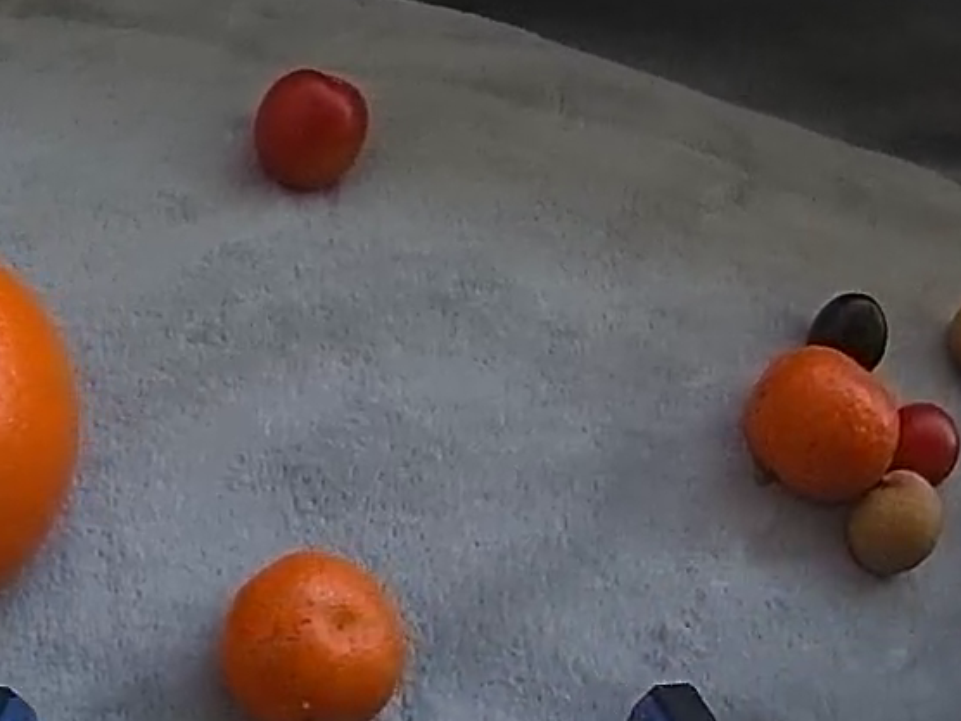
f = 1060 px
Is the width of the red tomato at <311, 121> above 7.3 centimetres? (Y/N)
N.
